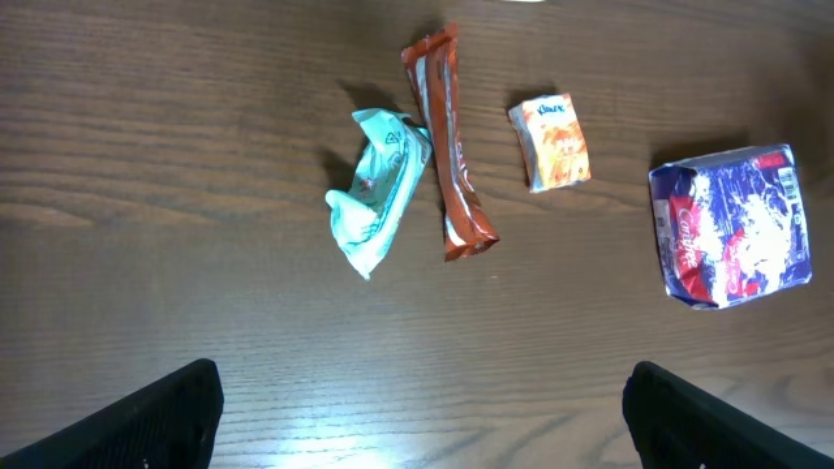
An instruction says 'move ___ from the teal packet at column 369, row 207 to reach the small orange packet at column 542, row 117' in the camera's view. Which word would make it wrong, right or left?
left
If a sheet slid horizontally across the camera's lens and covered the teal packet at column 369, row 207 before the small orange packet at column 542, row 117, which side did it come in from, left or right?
left
